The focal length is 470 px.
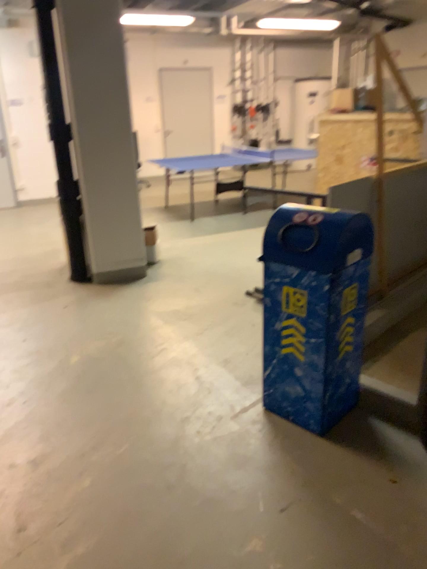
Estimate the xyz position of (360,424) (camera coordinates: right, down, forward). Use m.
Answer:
(0.76, 0.75, 2.39)

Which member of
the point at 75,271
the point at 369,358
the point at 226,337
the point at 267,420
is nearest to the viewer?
the point at 267,420

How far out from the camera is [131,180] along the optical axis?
423 centimetres

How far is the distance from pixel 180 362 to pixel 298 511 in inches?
52.8

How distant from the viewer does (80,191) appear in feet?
13.3

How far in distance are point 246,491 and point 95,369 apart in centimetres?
138

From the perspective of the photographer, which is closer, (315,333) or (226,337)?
(315,333)

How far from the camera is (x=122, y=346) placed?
3.27m

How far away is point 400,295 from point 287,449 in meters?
2.04

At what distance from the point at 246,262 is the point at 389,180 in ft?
5.48

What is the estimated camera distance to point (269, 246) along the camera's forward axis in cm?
218

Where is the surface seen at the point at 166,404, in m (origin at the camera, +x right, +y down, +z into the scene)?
(-0.26, 0.70, 2.59)

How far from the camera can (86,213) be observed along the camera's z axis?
162 inches

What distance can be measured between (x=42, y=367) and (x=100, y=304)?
40.0 inches

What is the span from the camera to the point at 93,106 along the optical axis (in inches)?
153

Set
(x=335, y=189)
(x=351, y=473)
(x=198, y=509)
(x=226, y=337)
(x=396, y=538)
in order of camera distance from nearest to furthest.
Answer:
(x=396, y=538), (x=198, y=509), (x=351, y=473), (x=226, y=337), (x=335, y=189)

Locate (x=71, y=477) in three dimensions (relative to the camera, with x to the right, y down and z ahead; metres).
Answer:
(-0.64, 0.90, 2.10)

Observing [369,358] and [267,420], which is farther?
[369,358]

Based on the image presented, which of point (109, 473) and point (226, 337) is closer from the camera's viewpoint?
point (109, 473)

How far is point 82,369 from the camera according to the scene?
300 cm

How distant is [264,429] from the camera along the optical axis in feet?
7.76

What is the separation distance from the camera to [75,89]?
3.77 m

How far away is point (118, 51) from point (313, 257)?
2842 millimetres
